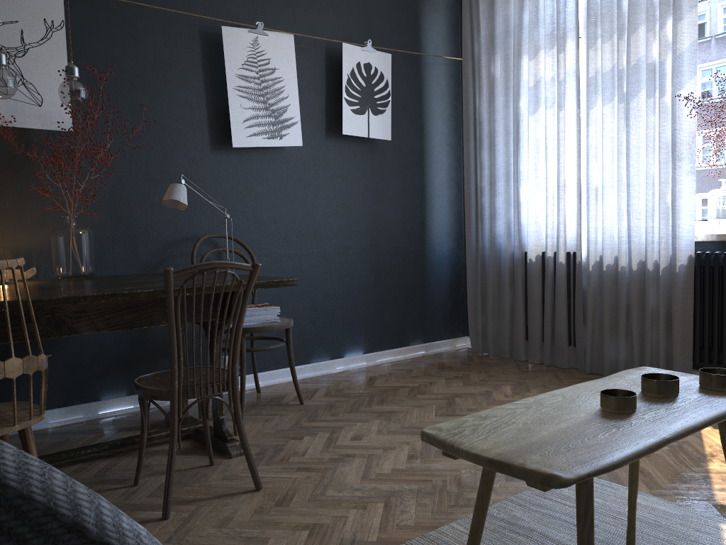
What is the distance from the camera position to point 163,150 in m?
3.38

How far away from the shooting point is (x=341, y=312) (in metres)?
4.15

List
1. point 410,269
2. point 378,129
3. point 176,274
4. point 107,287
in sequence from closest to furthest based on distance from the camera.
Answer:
point 176,274
point 107,287
point 378,129
point 410,269

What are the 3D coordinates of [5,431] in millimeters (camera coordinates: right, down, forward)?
(-1004, 418, 1764)

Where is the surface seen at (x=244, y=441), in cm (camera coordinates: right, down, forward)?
(-41, 55, 219)

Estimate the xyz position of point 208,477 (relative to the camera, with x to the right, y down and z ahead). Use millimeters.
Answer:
(-580, 728, 2354)

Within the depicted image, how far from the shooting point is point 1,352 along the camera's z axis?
2.95m

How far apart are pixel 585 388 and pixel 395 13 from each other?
3.66 metres

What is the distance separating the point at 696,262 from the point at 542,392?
3.49 feet

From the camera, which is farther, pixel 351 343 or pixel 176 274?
pixel 351 343

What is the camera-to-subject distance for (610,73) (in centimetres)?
358

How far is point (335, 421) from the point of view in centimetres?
302

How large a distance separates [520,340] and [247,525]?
2730 mm

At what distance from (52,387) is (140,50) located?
1779mm

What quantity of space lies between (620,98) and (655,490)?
7.51ft

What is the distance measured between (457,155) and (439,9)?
1057mm

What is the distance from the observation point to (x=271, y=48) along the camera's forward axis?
365 centimetres

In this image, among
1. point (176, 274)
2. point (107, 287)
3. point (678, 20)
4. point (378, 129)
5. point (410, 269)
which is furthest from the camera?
point (410, 269)

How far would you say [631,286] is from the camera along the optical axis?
3.56 meters

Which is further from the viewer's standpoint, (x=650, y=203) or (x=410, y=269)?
(x=410, y=269)

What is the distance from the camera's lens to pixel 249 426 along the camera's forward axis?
297 centimetres

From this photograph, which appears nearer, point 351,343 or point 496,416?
point 496,416

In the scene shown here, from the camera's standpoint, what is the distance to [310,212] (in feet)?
13.0
